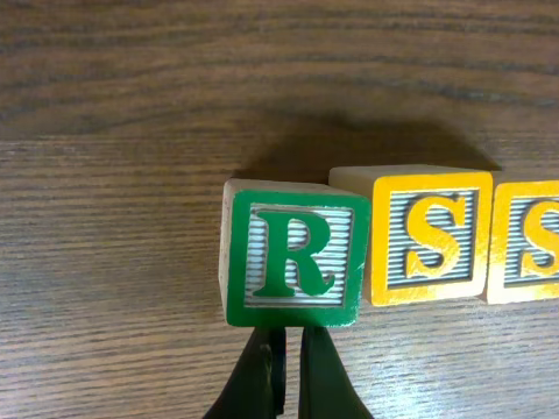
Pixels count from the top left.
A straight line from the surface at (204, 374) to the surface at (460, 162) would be 0.104 m long.
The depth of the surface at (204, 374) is 0.115 m.
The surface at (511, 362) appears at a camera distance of 0.136 m.
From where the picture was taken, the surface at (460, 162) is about 0.119 m away.
